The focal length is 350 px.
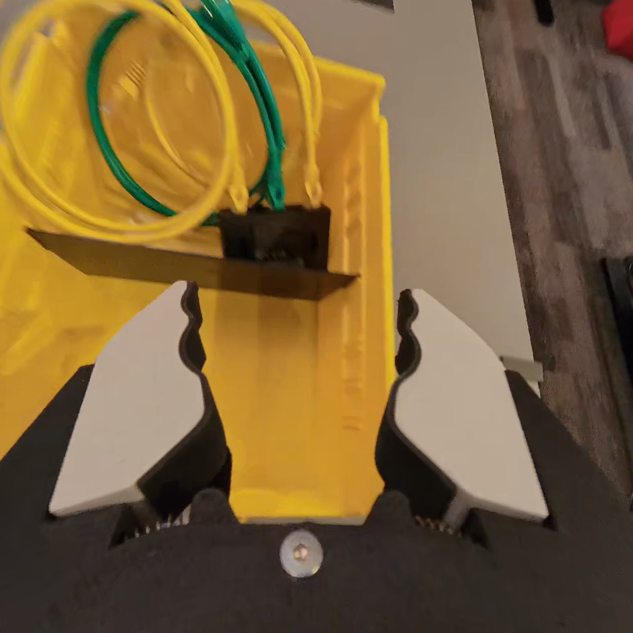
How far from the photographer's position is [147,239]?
0.691 ft

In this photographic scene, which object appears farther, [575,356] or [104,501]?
[575,356]

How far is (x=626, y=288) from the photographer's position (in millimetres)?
1377

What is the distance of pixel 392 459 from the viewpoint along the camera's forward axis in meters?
0.07

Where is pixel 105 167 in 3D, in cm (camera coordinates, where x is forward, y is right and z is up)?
(26.9, -16.8, 11.9)

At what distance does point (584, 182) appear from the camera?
152.2 cm

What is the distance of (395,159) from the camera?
0.37m

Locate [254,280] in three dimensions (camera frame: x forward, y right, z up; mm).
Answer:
(245, -45, 26)

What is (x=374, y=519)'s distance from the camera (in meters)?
0.06

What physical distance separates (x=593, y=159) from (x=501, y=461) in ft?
6.68

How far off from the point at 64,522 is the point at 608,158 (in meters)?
2.17

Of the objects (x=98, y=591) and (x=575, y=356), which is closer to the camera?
(x=98, y=591)

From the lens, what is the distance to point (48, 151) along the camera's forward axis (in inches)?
7.77

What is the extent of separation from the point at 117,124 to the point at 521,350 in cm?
40.2

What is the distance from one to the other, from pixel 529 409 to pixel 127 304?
10.28 inches

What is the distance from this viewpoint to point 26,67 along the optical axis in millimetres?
180

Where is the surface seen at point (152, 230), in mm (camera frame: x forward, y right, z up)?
(213, -103, 54)

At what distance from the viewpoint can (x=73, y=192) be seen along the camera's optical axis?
0.23 meters

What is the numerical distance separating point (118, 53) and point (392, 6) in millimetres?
374

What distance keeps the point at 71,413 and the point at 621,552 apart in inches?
3.96
